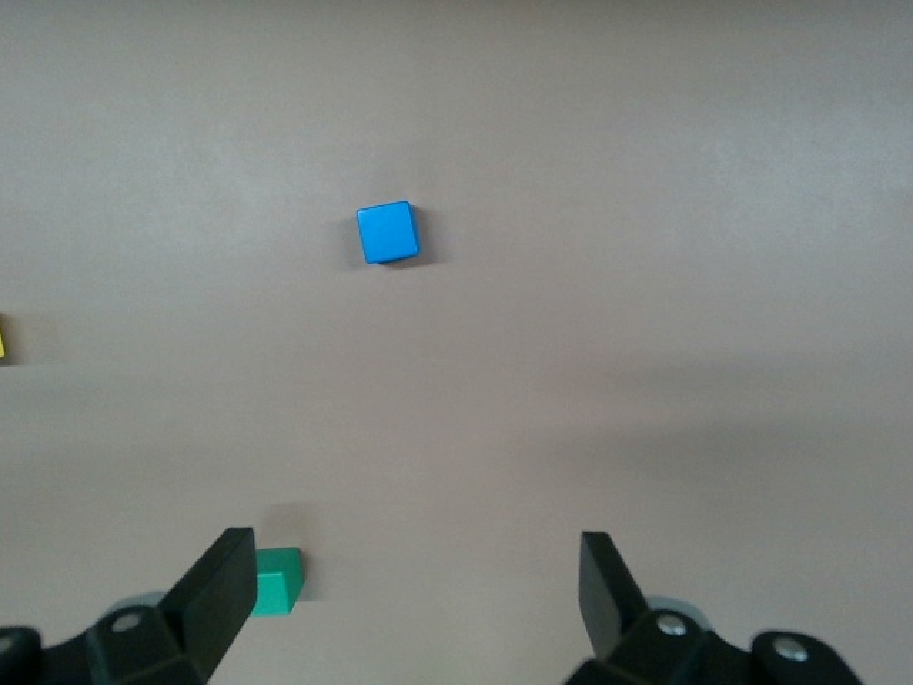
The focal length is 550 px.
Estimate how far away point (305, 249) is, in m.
0.55
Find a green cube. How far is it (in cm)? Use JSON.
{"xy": [280, 574], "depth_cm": 56.6}
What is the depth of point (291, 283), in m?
0.56
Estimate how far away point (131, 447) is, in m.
0.59
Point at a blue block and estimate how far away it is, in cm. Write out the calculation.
Pixel: (388, 231)
Edge pixels: (360, 238), (415, 227)
Size in pixels = sqrt((415 - 360)^2 + (238 - 227)^2) = 56 px
True size ≈ 5.1 cm
Distance = focal length * true size / size in pixels = 550 * 5.1 / 56 = 50.1 cm
